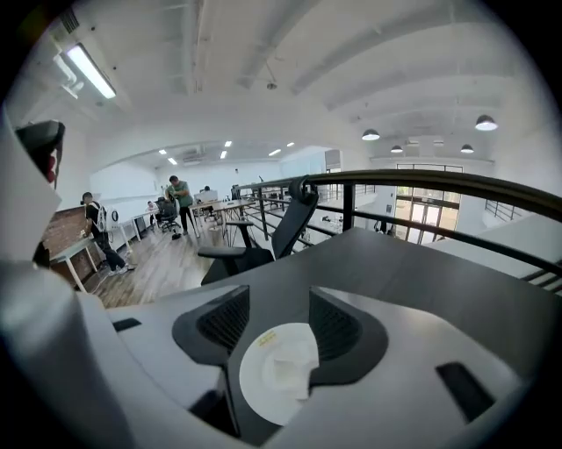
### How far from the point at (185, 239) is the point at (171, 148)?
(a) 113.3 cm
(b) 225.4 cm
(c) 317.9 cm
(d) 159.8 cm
b

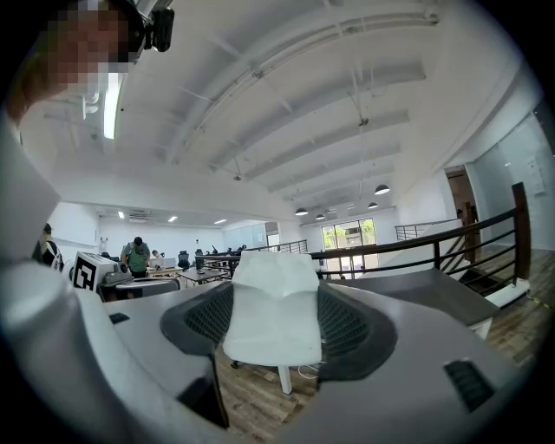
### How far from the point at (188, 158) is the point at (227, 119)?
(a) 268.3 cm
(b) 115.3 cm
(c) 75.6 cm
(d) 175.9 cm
d

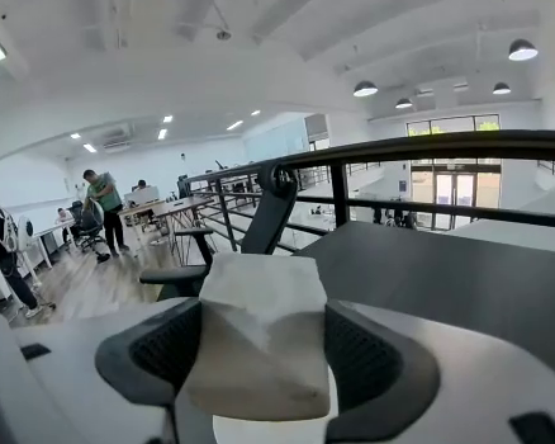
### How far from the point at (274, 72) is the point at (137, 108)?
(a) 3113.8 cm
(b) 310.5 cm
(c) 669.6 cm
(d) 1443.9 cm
b

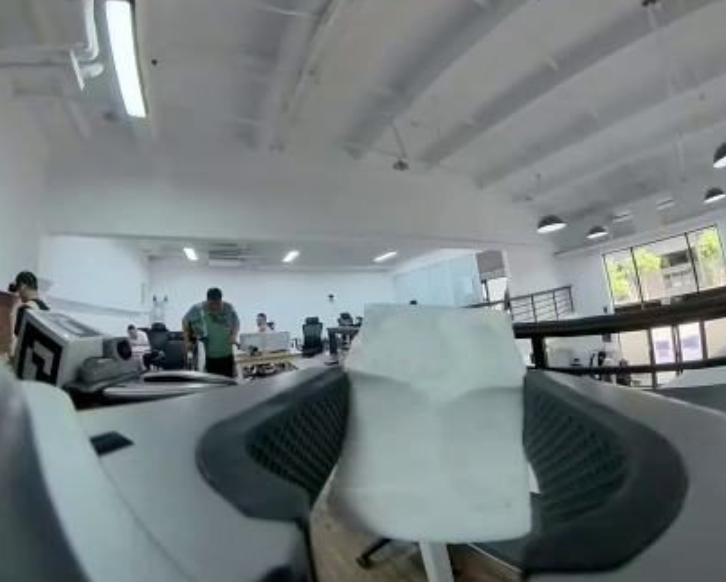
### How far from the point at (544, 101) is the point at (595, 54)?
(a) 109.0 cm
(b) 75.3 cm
a

